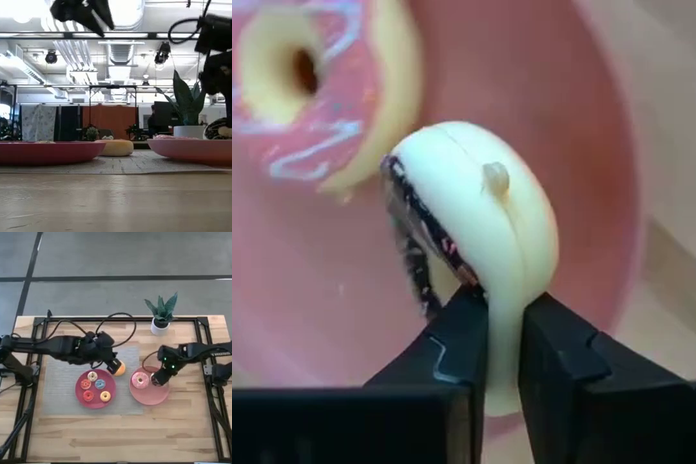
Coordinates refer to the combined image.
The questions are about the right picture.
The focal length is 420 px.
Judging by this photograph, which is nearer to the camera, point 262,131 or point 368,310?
point 262,131

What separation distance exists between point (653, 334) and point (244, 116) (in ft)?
0.534

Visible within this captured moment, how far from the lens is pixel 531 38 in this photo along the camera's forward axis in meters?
0.137

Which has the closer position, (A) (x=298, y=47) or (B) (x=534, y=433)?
(B) (x=534, y=433)

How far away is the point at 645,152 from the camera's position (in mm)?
138

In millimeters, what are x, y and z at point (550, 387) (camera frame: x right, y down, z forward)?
(15, 27, 72)

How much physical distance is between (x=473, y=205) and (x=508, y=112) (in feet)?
0.207

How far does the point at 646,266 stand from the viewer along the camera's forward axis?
145 millimetres

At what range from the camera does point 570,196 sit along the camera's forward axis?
143 mm

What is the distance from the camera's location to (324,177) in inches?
5.51

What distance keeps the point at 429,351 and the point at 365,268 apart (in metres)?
0.115

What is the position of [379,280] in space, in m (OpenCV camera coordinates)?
(-0.035, 0.020, 0.174)

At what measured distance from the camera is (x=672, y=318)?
146 mm

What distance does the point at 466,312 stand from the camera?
83 mm

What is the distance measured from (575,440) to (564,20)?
0.122 metres

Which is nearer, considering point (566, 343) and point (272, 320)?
point (566, 343)

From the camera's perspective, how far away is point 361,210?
17.1 centimetres

